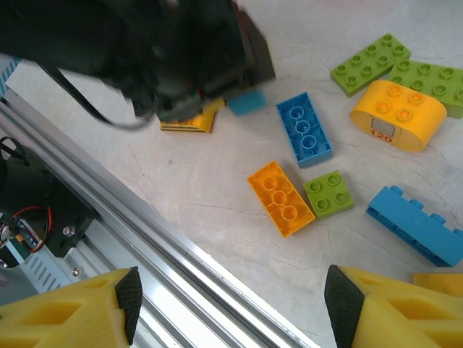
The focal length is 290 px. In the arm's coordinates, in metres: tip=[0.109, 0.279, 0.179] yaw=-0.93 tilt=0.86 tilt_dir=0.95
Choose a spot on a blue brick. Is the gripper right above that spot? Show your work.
Blue brick: at (423, 231)
Where the gripper would land: (298, 280)
Gap right in the image: about 0.091 m
Gap up in the image: about 0.030 m
Image right, in the arm's axes = (cos(yaw), sin(yaw)) = (cos(-0.93), sin(-0.93)) = (0.598, -0.802)
Image up, in the arm's axes = (-sin(yaw), cos(yaw)) = (0.802, 0.598)
Move = gap right * image right + gap up * image up = 0.091 * (0.598, -0.802) + 0.030 * (0.802, 0.598) = (0.078, -0.055) m
Target = tip + move = (0.109, 0.279) + (0.078, -0.055) = (0.187, 0.224) m
Distance to move = sqrt(0.078^2 + (-0.055)^2) = 0.095 m
Lined up (within 0.02 m)? 0.095 >= 0.02, so no
